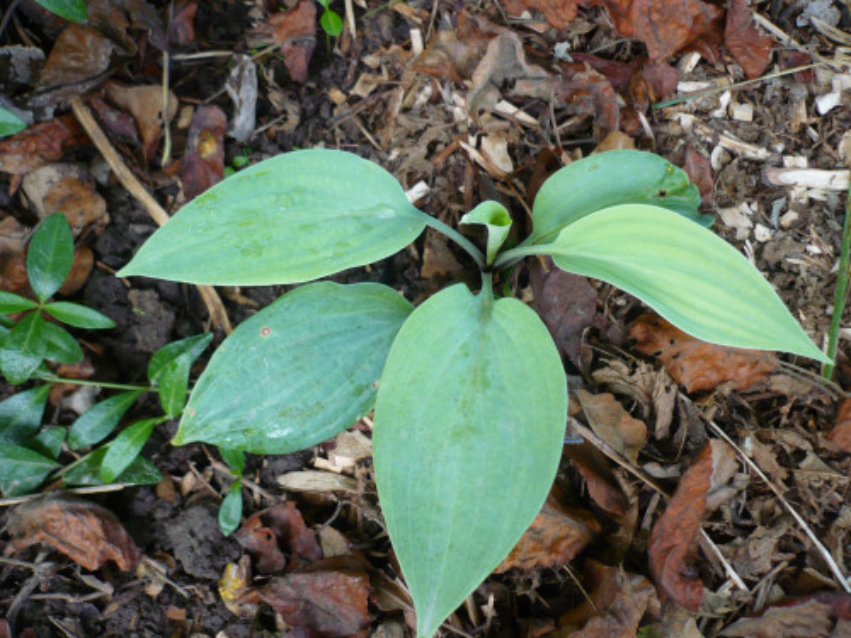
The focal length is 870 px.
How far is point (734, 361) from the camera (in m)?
0.410
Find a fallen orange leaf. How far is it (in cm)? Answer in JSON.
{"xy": [700, 356], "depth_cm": 41.1}
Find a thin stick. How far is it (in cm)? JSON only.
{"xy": [145, 201], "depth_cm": 45.3}
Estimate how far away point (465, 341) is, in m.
0.350
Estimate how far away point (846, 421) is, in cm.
41.2
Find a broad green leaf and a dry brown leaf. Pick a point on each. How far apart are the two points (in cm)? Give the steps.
Broad green leaf: at (283, 225), depth ≈ 35.1 cm
Dry brown leaf: at (688, 523), depth ≈ 39.5 cm
Gap across the image ≈ 21.9 cm
Depth gap = 39.5 − 35.1 = 4.4 cm
Distance = √(gap across the image² + depth gap²) = √(21.9² + 4.4²) = 22.3 cm
